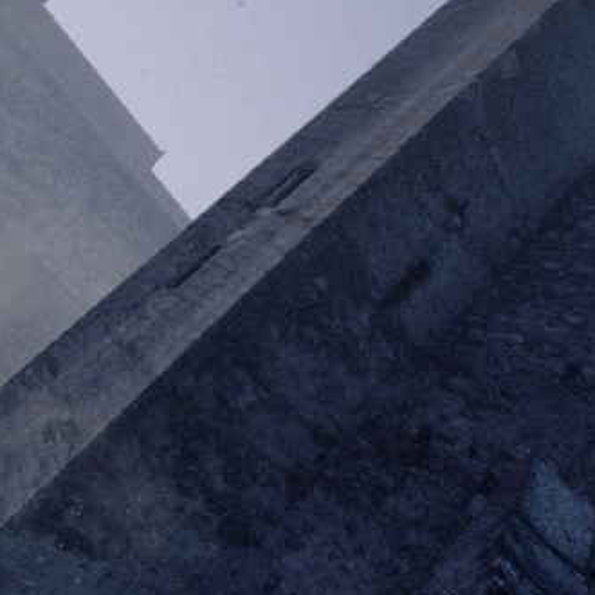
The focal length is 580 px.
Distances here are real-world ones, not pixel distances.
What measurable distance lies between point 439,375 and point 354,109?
4.23 meters

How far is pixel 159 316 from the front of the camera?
695 centimetres

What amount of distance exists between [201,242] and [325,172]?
2.03m

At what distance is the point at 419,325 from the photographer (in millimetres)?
7288

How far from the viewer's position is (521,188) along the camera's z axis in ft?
25.1

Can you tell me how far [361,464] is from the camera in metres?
6.80

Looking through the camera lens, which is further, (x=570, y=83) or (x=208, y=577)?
(x=570, y=83)

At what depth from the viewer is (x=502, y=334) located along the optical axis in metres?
7.03

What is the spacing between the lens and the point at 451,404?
6.66 meters

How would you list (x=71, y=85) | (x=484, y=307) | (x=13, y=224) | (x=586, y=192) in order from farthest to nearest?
(x=71, y=85), (x=13, y=224), (x=586, y=192), (x=484, y=307)

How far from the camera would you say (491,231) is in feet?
24.8

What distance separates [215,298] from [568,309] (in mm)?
4114

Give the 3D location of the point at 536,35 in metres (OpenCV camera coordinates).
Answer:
(3.06, -3.36, 7.22)

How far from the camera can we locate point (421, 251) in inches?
278

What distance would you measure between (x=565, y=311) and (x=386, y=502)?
9.97 feet

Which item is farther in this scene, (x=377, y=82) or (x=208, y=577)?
(x=377, y=82)

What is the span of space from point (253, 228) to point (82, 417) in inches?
118

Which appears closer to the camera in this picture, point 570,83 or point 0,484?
point 0,484

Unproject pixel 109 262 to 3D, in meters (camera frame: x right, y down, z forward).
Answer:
(-8.69, -1.67, 26.95)

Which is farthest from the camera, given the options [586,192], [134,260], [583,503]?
[134,260]

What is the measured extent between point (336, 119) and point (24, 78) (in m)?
23.3

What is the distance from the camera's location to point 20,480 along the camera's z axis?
19.1 ft

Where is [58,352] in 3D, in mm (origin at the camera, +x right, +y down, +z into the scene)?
(-3270, 742, 8040)
